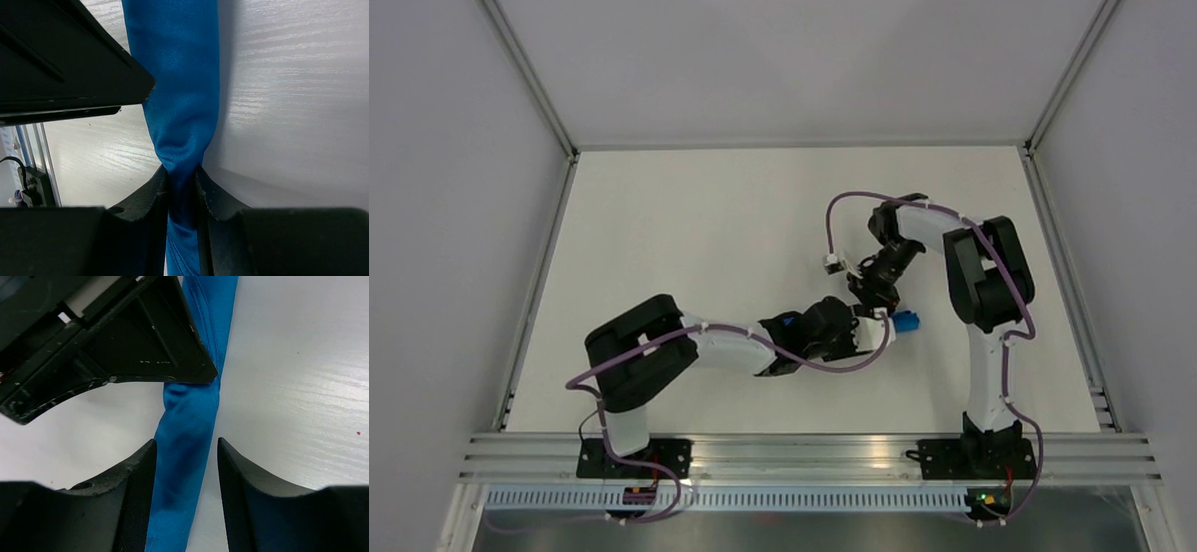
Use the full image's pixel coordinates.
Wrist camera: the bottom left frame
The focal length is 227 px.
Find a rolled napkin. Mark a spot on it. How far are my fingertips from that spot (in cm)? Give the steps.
Where the fingertips would meet: pixel (185, 443), depth ≈ 14.9 cm
Rolled napkin: pixel (190, 414), depth ≈ 16.3 cm
Forward = object depth - fingertip depth = 16.3 - 14.9 = 1.4 cm
Right of the fingertips ≈ 0.4 cm
Down from the fingertips ≈ -1.9 cm
Total distance = sqrt(forward^2 + right^2 + down^2) = sqrt(1.4^2 + 0.4^2 + (-1.9)^2) = 2.4 cm
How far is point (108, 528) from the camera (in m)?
0.062
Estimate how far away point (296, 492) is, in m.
0.065
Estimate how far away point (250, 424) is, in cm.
17.0
